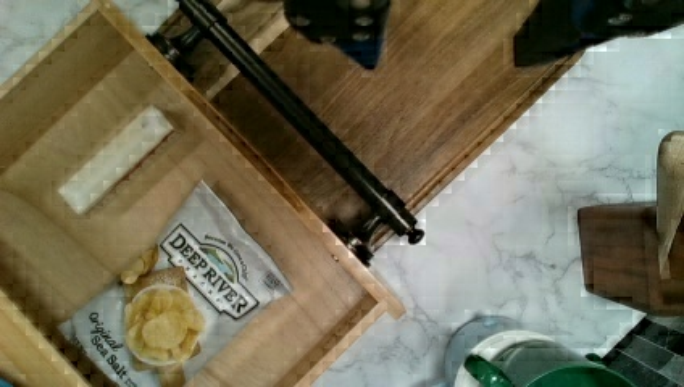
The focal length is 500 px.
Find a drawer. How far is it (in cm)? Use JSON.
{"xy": [55, 104], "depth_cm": 45.2}
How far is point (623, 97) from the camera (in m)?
0.498
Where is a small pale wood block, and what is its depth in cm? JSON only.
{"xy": [116, 158], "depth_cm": 44.6}
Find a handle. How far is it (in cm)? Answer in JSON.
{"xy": [299, 121], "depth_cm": 42.1}
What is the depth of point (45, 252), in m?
0.476
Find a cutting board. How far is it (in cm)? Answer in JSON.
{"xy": [436, 104], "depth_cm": 49.1}
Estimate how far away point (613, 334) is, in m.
0.491
